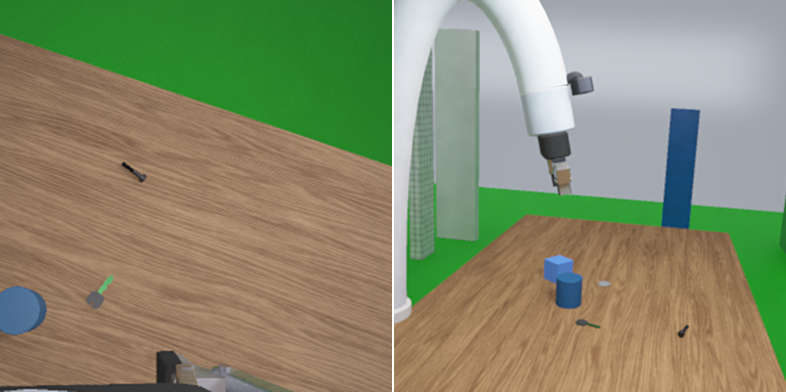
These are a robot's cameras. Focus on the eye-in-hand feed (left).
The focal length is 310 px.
Seen from the camera, the bolt at (135,172) lies at a depth of 15.9 inches.
Seen from the camera, the spot at pixel (168,40) lies at a depth of 58.9 inches.
Seen from the camera, the cylinder at (18,309) lies at a depth of 10.3 inches.
Seen from the camera, the key at (98,294) lies at a depth of 13.3 inches.
Seen from the camera, the spot at pixel (267,354) lies at a depth of 15.1 inches.
Seen from the camera, the spot at pixel (379,384) lies at a depth of 16.3 inches.
The distance from the camera to the spot at pixel (241,223) is 17.1 inches.
The spot at pixel (353,273) is at a depth of 18.1 inches.
